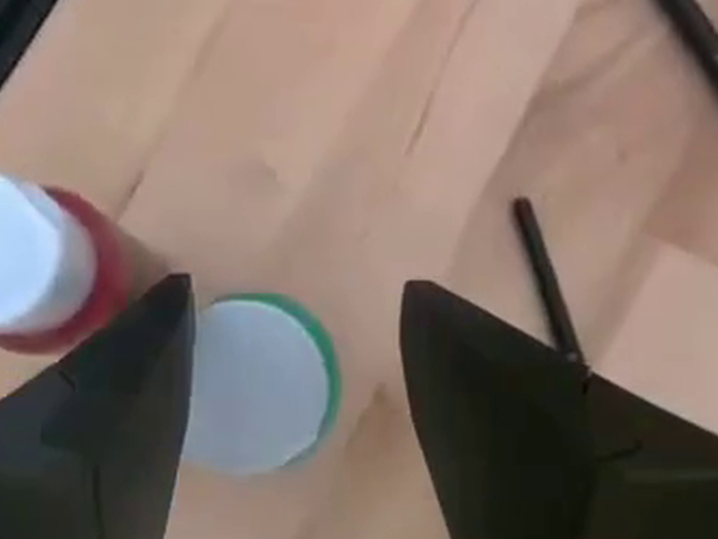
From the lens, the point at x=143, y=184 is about 8in away.
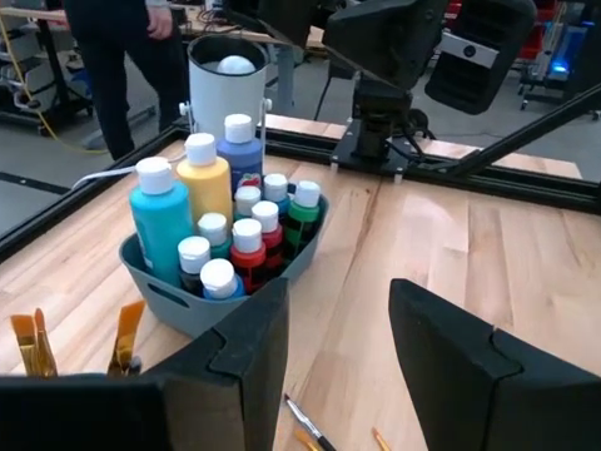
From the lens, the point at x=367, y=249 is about 20in away.
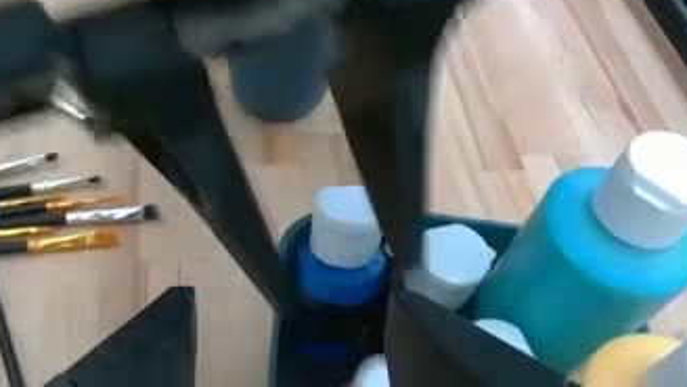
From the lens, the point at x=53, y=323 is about 12in away.
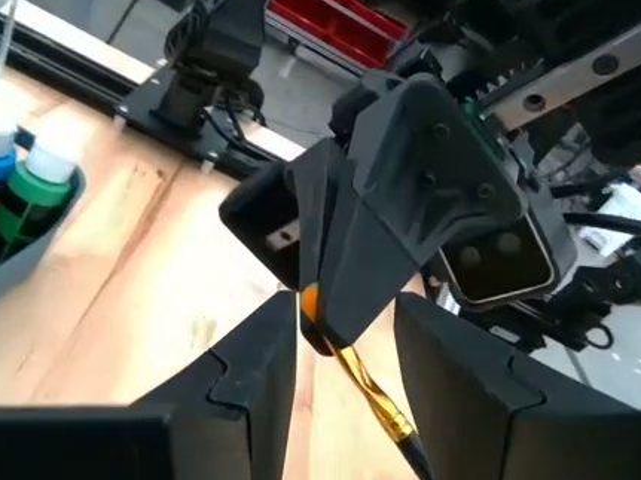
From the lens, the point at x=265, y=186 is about 8in away.
